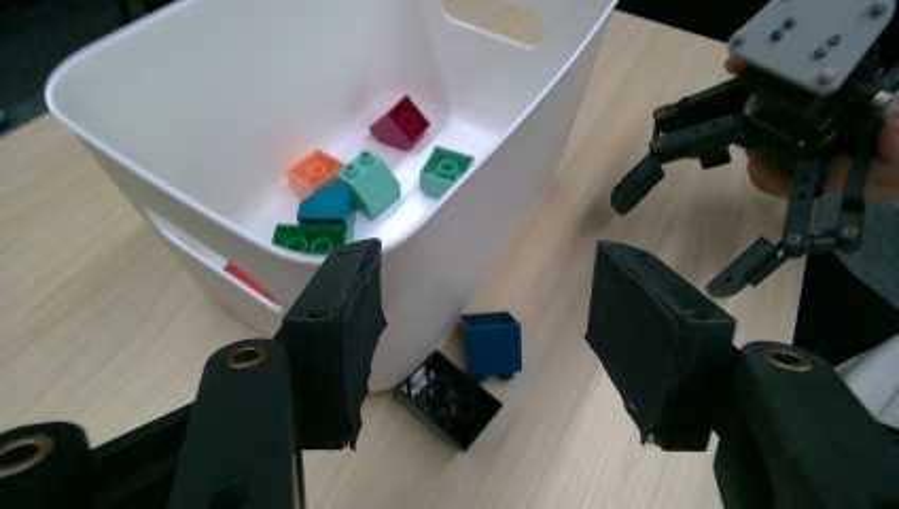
Could you work out the distance between the blue brick @ (x=492, y=344) and the black brick @ (x=448, y=399)? Give it in cm.
Straight-line distance, the blue brick @ (x=492, y=344) to the black brick @ (x=448, y=399): 4.0 centimetres.
Give your best guess for how wide the blue brick @ (x=492, y=344) is. Give it in cm.
The true width of the blue brick @ (x=492, y=344) is 3.2 centimetres.
Tell me how long the black brick @ (x=448, y=399) is, end to end. Give it in cm.
In real life, the black brick @ (x=448, y=399) is about 4.7 centimetres long.
Jaw opening for the black brick @ (x=448, y=399)? Give it in cm.
The black brick @ (x=448, y=399) is approximately 3.3 centimetres in width.
